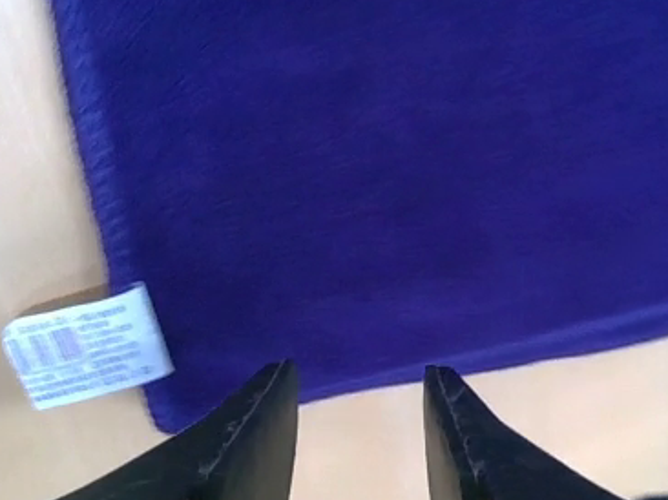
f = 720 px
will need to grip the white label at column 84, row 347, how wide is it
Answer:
0.9 inches
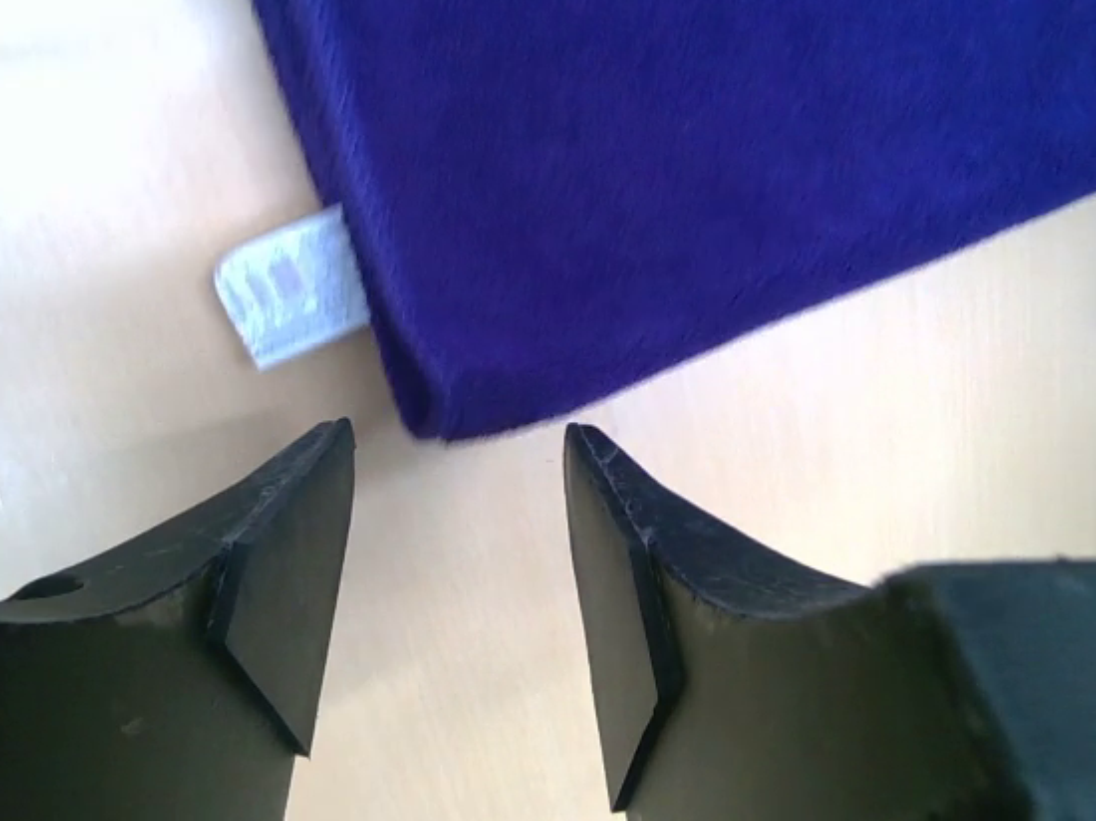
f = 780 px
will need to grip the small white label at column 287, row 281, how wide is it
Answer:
1.1 inches
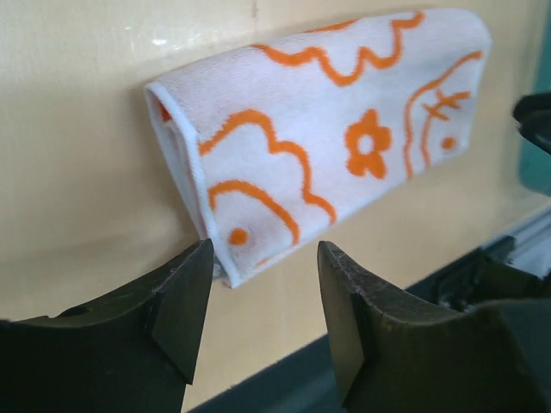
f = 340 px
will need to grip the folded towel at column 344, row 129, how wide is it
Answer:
4.8 inches
